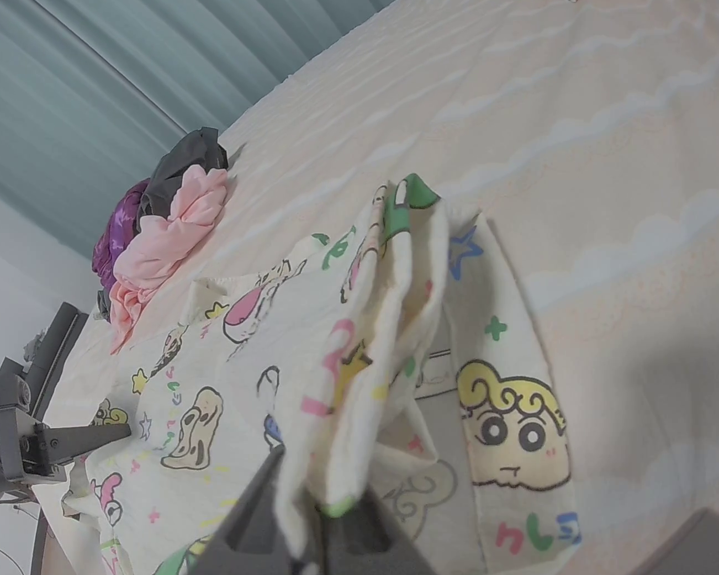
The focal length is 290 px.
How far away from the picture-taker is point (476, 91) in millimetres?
195

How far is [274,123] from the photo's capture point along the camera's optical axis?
0.525 meters

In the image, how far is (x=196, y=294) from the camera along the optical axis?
0.199 meters

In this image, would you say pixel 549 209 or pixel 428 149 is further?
pixel 428 149

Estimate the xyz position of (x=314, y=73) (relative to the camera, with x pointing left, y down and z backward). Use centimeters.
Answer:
(9.5, -56.1, -64.2)

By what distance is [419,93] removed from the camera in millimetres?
241

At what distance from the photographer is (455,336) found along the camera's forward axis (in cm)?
10.7

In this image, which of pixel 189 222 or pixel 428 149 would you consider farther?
pixel 189 222

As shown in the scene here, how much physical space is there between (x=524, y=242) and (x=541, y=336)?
4.3cm

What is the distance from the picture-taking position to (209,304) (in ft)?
0.667

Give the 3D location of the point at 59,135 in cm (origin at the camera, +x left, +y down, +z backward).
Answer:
(178.6, -99.0, -102.2)

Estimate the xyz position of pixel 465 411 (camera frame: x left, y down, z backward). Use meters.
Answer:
(-0.037, 0.041, -0.092)

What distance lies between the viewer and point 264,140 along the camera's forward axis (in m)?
0.481

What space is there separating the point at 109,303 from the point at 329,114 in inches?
22.39

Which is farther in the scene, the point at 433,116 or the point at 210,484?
the point at 433,116

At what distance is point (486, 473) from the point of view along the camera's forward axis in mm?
79

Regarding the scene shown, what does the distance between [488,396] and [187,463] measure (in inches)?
4.99

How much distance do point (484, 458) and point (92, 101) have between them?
2.040 meters

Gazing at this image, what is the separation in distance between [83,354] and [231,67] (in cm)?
139.3

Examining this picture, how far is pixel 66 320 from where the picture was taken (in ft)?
4.986

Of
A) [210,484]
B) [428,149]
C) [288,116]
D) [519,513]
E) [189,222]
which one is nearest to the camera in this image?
[519,513]

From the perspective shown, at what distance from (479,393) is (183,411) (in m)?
0.137

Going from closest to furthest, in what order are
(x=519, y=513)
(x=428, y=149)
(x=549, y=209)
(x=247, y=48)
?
(x=519, y=513) → (x=549, y=209) → (x=428, y=149) → (x=247, y=48)
